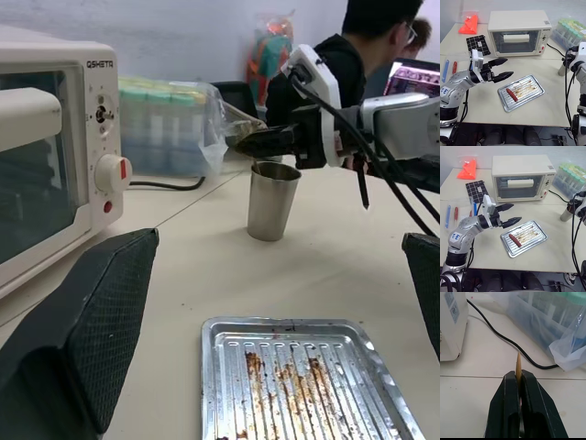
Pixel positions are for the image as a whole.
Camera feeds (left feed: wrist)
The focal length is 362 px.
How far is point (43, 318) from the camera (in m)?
0.06
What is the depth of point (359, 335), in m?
0.30
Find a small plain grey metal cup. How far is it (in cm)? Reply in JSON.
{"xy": [270, 200], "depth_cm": 41.3}
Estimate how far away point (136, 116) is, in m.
0.56
